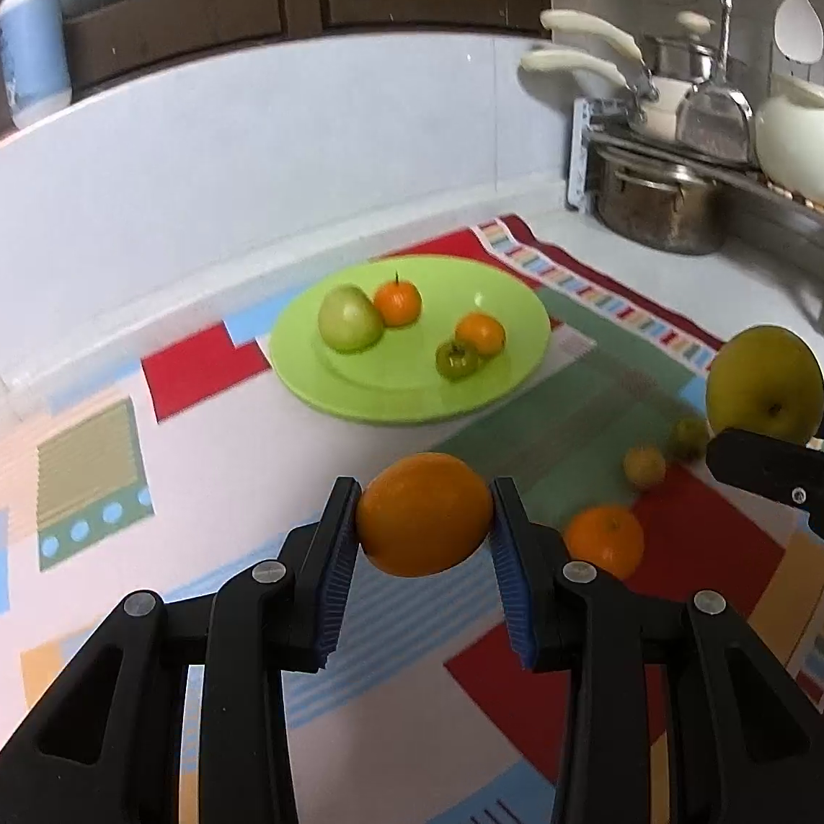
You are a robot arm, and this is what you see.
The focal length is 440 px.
farther from camera (the orange vs the green plate): the green plate
width of the orange: 1.4 in
depth at the patterned cloth: 10.5 in
